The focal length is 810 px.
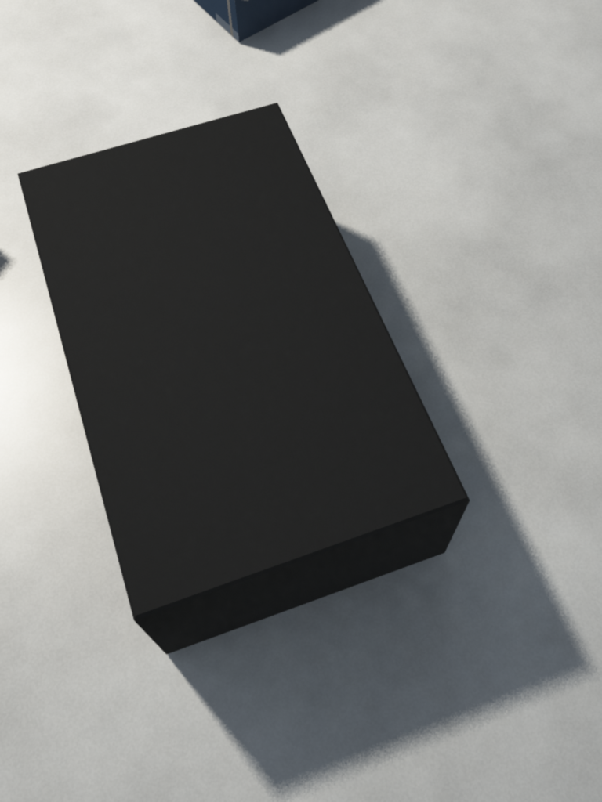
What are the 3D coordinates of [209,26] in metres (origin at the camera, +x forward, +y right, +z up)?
(0.369, -0.042, 0.171)

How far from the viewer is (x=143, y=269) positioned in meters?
0.25

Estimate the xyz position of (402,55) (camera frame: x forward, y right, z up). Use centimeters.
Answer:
(35.8, 4.5, 15.3)

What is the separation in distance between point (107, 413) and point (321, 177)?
0.498ft

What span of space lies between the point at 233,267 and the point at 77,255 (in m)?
0.05

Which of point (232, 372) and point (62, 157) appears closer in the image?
point (232, 372)

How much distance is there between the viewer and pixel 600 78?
34.8cm

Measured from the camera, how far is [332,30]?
14.39 inches

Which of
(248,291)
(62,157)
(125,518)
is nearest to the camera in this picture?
(125,518)

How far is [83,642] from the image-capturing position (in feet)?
0.80

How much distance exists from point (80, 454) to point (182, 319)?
67mm

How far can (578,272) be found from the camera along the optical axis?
30.2 cm

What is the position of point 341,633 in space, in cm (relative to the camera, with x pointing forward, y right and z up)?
(24.4, 1.2, -7.0)

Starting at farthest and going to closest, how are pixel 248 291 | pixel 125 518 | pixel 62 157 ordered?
pixel 62 157 > pixel 248 291 > pixel 125 518

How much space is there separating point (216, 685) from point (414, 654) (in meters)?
0.06

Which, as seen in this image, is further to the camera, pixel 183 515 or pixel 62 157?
pixel 62 157

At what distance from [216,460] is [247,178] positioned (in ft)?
0.33

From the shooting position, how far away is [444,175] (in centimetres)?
32.5

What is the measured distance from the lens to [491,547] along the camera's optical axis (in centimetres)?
25.5

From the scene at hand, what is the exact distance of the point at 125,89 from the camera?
1.152 ft

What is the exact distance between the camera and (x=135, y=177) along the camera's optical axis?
263mm

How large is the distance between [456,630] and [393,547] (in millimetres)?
40

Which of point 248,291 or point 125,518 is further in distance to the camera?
point 248,291
